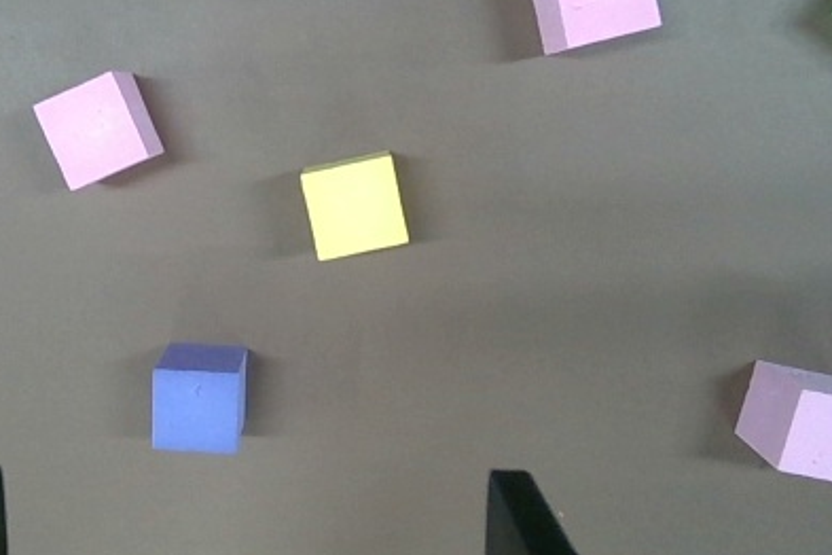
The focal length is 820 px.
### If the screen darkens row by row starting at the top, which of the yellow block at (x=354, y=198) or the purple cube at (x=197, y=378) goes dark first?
the yellow block

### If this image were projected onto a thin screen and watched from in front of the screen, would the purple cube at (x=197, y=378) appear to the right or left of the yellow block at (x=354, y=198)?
left

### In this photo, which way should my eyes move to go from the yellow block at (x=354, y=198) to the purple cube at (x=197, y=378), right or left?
left

